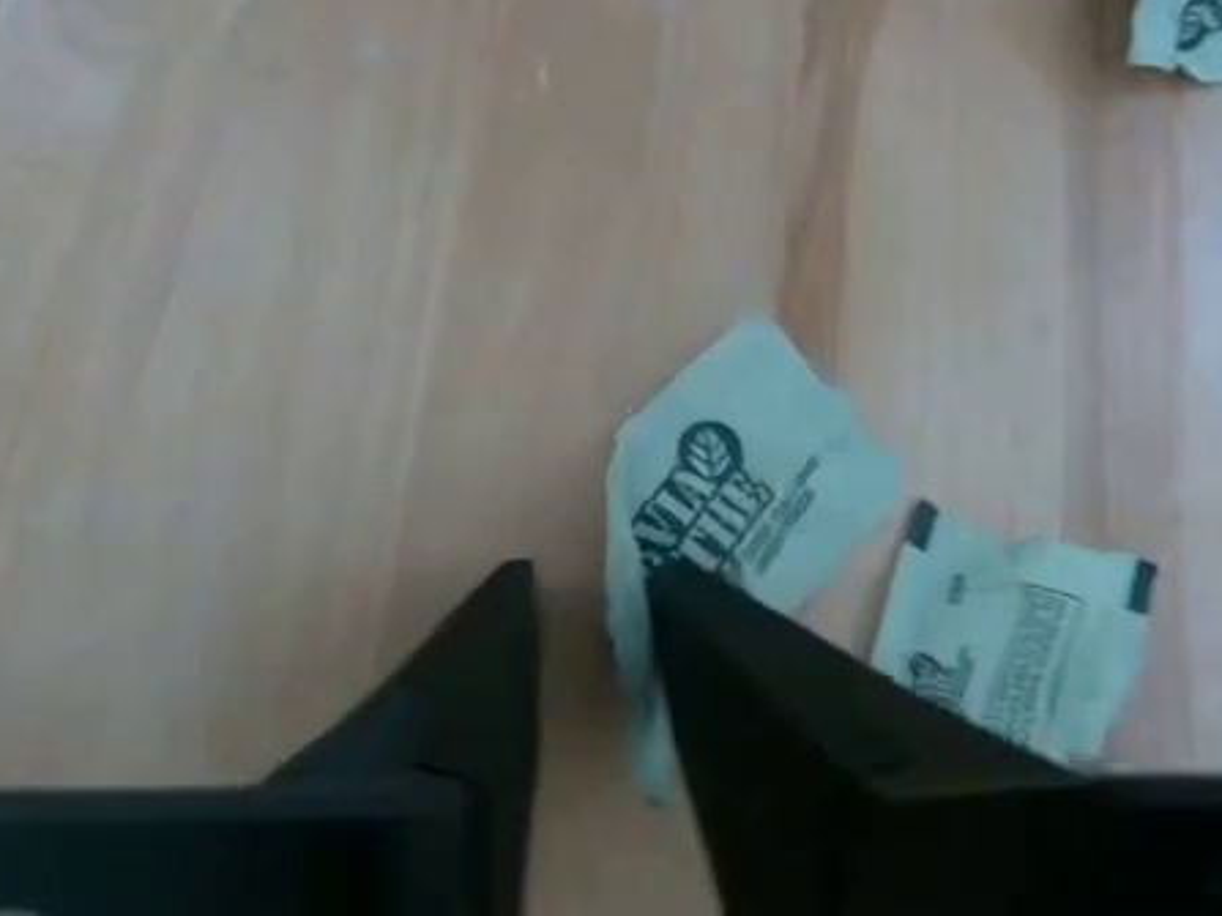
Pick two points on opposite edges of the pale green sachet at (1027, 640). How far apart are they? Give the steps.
Physical span ≈ 3.4 cm
Endpoints: (889, 603), (1139, 670)
Apparent span = √((1139 - 889)² + (670 - 603)²) = 259 px
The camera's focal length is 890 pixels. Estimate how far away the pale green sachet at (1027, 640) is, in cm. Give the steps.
Distance from the camera = focal length × physical span / apparent span = 890 × 3.4 / 259 = 11.7 cm
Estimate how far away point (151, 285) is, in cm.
10.7
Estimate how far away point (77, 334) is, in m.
0.104
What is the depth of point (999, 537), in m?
0.122
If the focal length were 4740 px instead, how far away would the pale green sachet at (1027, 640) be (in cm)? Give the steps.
Distance from the camera = focal length × physical span / apparent span = 4740 × 3.4 / 259 = 62.2 cm
